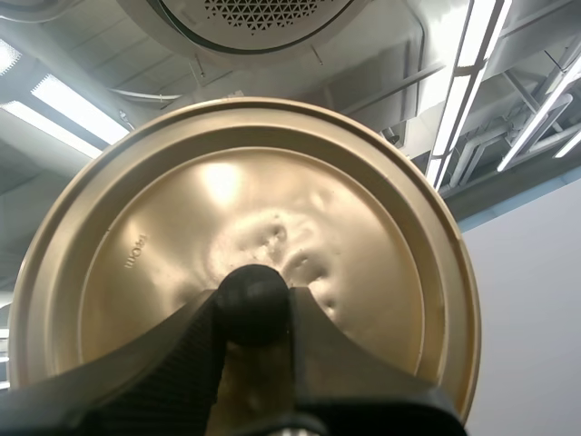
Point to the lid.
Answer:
[273,201]

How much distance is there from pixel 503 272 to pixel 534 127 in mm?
4076

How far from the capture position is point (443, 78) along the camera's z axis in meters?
2.266

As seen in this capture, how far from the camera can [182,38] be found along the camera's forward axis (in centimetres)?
119.1

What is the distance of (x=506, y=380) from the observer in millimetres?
493

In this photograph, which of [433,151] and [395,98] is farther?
[433,151]

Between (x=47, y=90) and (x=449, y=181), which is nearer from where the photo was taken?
(x=47, y=90)

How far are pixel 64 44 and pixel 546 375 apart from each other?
239.4 centimetres

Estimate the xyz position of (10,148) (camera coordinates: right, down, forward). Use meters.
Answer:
(-1.660, -0.396, 2.023)

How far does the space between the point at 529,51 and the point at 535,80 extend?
1487 millimetres

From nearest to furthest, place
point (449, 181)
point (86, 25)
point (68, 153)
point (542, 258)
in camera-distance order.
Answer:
point (542, 258) → point (86, 25) → point (68, 153) → point (449, 181)

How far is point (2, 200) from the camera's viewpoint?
2.442 m

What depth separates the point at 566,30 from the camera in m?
2.346

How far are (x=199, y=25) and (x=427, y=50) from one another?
1417 millimetres

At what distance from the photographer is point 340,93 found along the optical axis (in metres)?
2.129

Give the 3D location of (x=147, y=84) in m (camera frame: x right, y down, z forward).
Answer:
(-0.955, -0.849, 2.239)

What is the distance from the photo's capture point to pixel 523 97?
3.586 m

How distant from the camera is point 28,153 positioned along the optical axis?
208.9 cm
